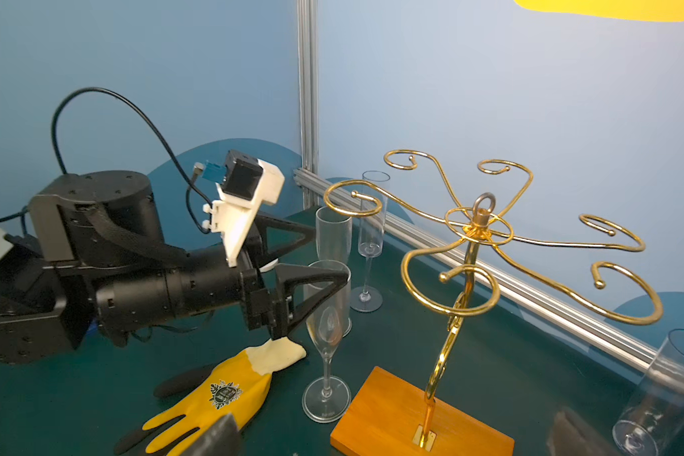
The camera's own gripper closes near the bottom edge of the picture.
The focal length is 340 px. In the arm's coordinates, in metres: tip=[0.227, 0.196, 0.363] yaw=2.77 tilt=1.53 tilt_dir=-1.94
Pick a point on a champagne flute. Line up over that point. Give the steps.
Champagne flute: pixel (327, 396)
Spot straight below the gripper: below the image
Error right in the image ≈ -0.056 m
Error up in the image ≈ 0.271 m
Image right, in the arm's axes = (cos(yaw), sin(yaw)) = (cos(2.77), sin(2.77)) = (-0.932, 0.363)
Image up, in the arm's axes = (-sin(yaw), cos(yaw)) = (-0.363, -0.932)
Move = error right × image right + error up × image up = -0.056 × (-0.932, 0.363) + 0.271 × (-0.363, -0.932) = (-0.046, -0.273) m
Goal = tip + move = (0.227, 0.196) + (-0.046, -0.273) = (0.181, -0.077) m
Distance to move = √((-0.046)² + (-0.273)²) = 0.277 m
Lined up before the move (within 0.02 m)? 0.277 ≥ 0.02, so no
